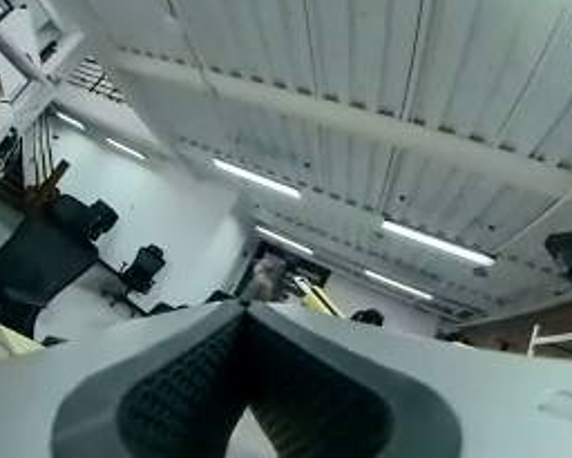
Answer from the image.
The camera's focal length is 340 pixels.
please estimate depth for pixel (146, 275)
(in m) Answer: about 5.32 m
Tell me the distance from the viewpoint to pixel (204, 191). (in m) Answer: about 5.67 m
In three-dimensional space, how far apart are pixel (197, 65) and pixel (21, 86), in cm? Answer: about 197 cm
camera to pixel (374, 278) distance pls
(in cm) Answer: about 601 cm
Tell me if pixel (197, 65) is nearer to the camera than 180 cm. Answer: no
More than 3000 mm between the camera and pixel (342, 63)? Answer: no
